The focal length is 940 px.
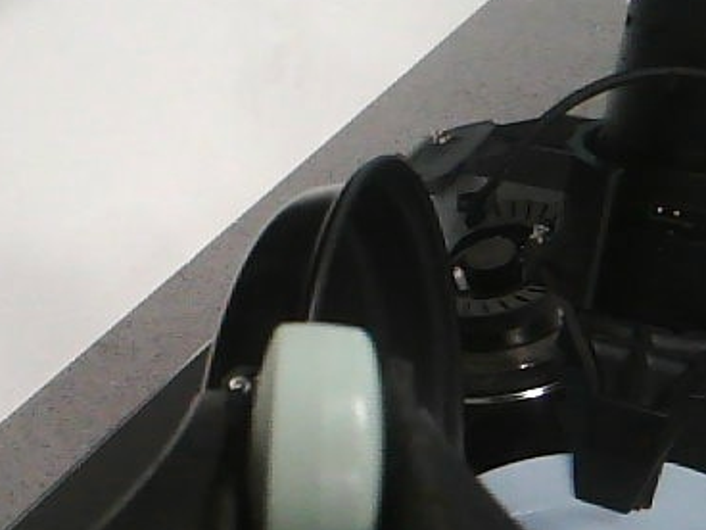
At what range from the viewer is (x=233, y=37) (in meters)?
0.719

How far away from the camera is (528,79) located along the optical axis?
0.791 metres

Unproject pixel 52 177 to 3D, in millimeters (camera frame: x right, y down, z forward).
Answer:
(-204, -59, 634)

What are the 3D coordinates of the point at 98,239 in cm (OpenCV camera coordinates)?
(-18.3, -1.9, 67.3)

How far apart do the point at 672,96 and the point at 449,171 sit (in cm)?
7.6

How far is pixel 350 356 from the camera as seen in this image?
0.111 meters

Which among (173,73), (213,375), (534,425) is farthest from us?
(173,73)

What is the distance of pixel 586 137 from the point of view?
0.315 metres

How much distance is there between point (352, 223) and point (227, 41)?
0.501m

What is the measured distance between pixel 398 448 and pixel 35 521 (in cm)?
50.7

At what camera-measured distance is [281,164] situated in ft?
2.579

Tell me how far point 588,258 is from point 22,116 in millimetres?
429

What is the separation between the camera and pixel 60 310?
0.662 m

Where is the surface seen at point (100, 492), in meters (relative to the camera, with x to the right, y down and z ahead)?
(-0.150, 0.135, 0.560)

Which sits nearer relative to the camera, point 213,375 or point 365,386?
point 365,386

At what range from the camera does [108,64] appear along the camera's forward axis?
0.644 m

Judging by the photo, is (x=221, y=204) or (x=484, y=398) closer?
(x=484, y=398)

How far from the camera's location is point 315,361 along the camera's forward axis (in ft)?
0.358

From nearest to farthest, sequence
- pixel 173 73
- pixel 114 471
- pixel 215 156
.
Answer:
pixel 114 471
pixel 173 73
pixel 215 156

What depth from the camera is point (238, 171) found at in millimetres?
754

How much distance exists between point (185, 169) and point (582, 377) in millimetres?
474

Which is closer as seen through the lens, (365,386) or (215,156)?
(365,386)

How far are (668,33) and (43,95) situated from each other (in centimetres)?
45.2
